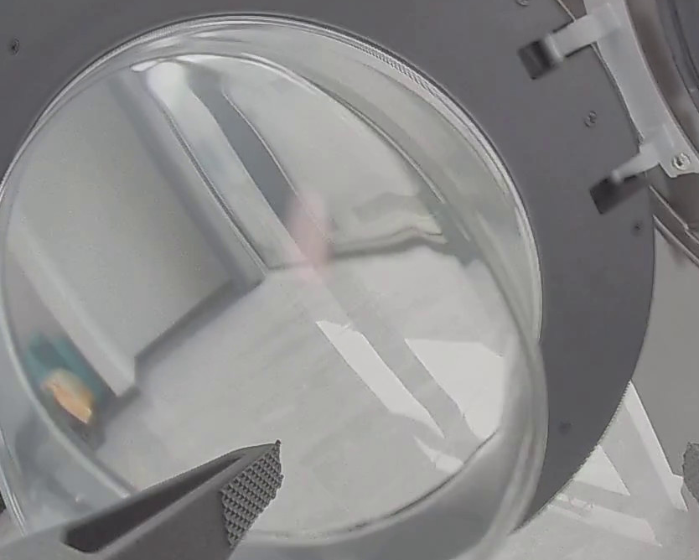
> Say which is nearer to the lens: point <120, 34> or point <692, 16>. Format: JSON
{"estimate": "point <692, 16>"}
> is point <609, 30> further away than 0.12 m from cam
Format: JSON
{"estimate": true}
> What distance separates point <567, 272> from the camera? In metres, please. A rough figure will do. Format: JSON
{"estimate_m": 0.21}
